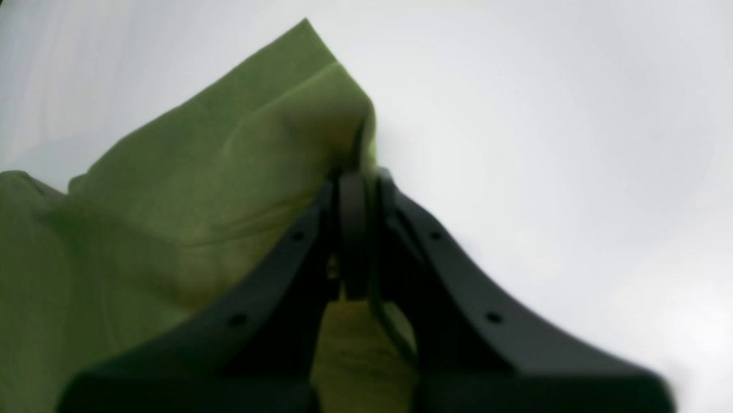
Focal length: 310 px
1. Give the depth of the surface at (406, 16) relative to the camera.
About 0.120 meters.
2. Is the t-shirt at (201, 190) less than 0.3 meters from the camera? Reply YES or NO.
YES.
